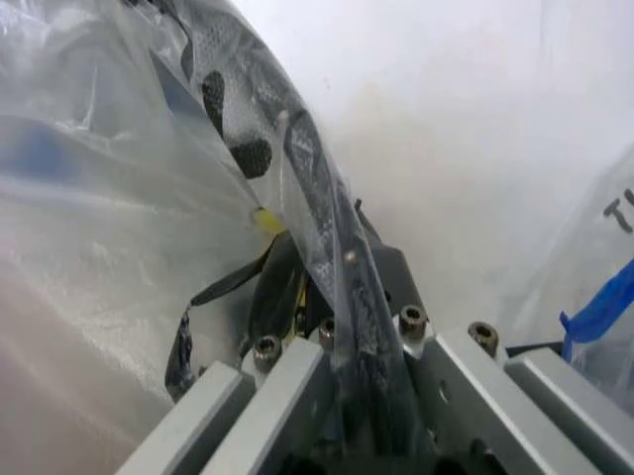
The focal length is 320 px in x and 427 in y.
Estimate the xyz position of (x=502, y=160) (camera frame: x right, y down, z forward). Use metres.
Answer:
(0.213, -0.070, 0.357)

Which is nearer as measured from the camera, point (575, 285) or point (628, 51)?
point (628, 51)

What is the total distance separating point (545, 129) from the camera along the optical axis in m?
0.34

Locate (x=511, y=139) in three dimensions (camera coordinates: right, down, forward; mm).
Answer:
(216, -86, 346)

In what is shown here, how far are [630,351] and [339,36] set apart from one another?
363 millimetres

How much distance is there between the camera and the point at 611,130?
324 mm

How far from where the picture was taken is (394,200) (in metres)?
0.40

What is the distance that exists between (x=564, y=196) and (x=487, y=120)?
0.381ft

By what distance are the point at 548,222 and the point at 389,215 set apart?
0.18 metres

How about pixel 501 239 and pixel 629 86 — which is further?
pixel 501 239

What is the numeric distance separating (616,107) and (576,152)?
0.04m

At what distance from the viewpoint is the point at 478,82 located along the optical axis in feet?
1.08

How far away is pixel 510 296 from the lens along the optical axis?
1.416 ft

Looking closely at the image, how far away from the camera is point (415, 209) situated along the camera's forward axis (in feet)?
1.32

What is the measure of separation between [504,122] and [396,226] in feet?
0.48

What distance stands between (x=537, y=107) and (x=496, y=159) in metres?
0.05

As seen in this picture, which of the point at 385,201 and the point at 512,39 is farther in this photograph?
the point at 385,201

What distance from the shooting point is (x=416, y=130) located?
1.184 feet

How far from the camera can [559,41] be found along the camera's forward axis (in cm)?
30.1

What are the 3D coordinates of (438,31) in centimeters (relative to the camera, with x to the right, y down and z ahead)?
(12.4, -15.9, 31.6)

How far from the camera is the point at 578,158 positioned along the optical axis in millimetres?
342
